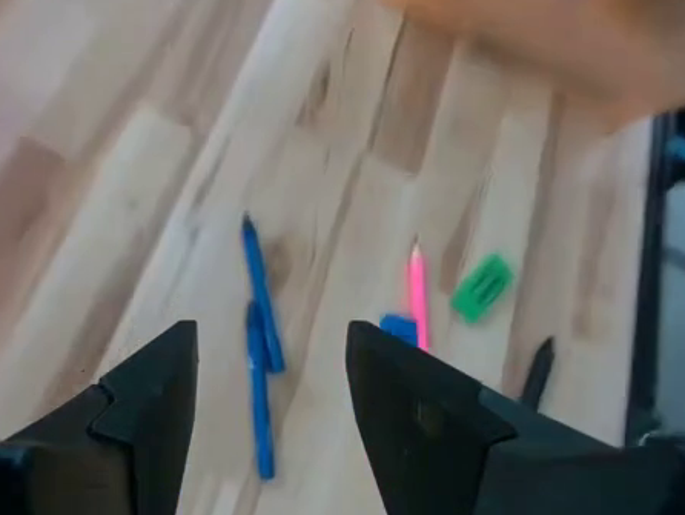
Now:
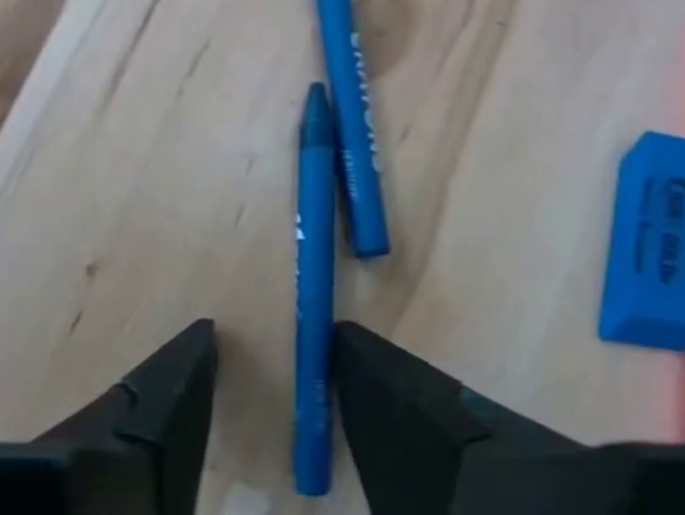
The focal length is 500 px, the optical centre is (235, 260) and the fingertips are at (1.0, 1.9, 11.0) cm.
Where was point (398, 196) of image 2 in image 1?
[288, 346]
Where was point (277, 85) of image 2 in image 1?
[235, 302]
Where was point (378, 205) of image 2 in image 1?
[280, 352]
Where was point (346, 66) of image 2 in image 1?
[263, 294]
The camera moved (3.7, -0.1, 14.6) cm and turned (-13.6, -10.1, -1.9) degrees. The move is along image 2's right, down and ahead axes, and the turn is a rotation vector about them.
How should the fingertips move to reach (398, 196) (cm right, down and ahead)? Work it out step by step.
Match in image 1: (288, 346)
Lens distortion: small
Corrected for the turn = (288, 346) rotated by (13.6, 10.1, 1.9) degrees = (378, 230)
Shift in y = 230 - 196 = 34 px
Pixels from centre = 230 - 260 = -30 px
Depth = (focal length · move down - pixels from centre · move ahead) / shift = (500 · (-0.1) - (-30) · 14.6) / 34 = (-50 - (-438)) / 34 = 388 / 34 = 11.4 cm
Right of the camera = (x - centre x) · depth / focal length = (398 - 235) · 11.4 / 500 = 3.7 cm
Down from the camera = (y - centre y) · depth / focal length = (196 - 260) · 11.4 / 500 = -1.5 cm
Offset = (right, down, depth) - fingertips = (3.7, -1.5, 11.4) - (1.0, 1.9, 11.0) = (2.7, -3.4, 0.4) cm
Between the fingers? no
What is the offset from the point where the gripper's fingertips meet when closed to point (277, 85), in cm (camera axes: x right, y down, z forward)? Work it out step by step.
Match in image 1: (235, 302)
Lens distortion: small
Corrected for the turn = (235, 302) rotated by (13.6, 10.1, 1.9) degrees = (325, 184)
Shift in y = 184 - 85 = 99 px
Pixels from centre = 184 - 260 = -76 px
Depth = (focal length · move down - pixels from centre · move ahead) / shift = (500 · (-0.1) - (-76) · 14.6) / 99 = (-50 - (-1109.6)) / 99 = 1059.6 / 99 = 10.7 cm
Right of the camera = (x - centre x) · depth / focal length = (277 - 235) · 10.7 / 500 = 0.9 cm
Down from the camera = (y - centre y) · depth / focal length = (85 - 260) · 10.7 / 500 = -3.7 cm
Offset = (right, down, depth) - fingertips = (0.9, -3.7, 10.7) - (1.0, 1.9, 11.0) = (-0.1, -5.6, -0.3) cm
Between the fingers? no
